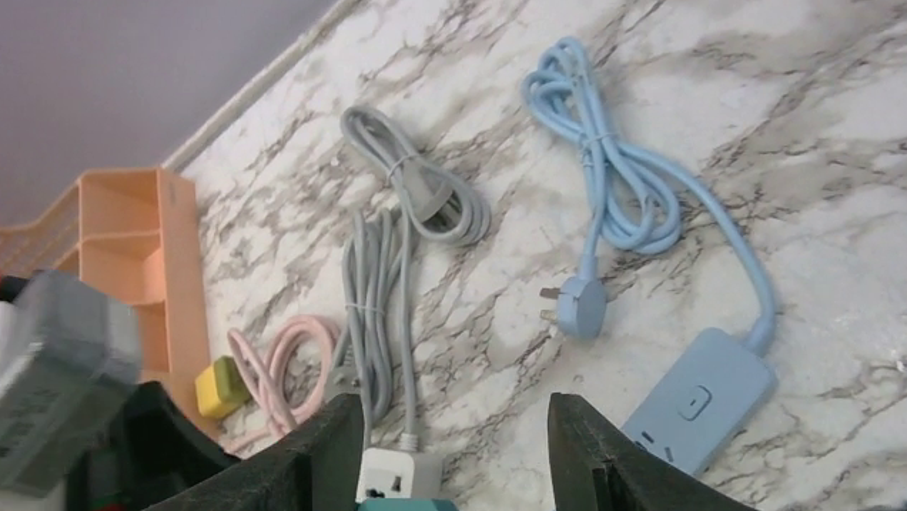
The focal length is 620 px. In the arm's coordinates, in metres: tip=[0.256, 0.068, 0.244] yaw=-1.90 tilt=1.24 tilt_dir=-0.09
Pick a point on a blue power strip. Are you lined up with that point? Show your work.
Blue power strip: pixel (700, 404)
Spot straight below the gripper: (708, 463)
Error right in the picture ≈ 0.007 m
Error up in the picture ≈ 0.028 m
Picture right, in the arm's axes = (cos(yaw), sin(yaw)) = (cos(-1.90), sin(-1.90)) = (-0.323, -0.946)
Picture up, in the arm's axes = (-sin(yaw), cos(yaw)) = (0.946, -0.323)
Move = error right × picture right + error up × picture up = 0.007 × (-0.323, -0.946) + 0.028 × (0.946, -0.323) = (0.024, -0.016) m
New position = tip + move = (0.256, 0.068) + (0.024, -0.016) = (0.280, 0.052) m
Length of the move = √(0.024² + (-0.016)²) = 0.029 m
Lined up (within 0.02 m)? 0.029 ≥ 0.02, so no
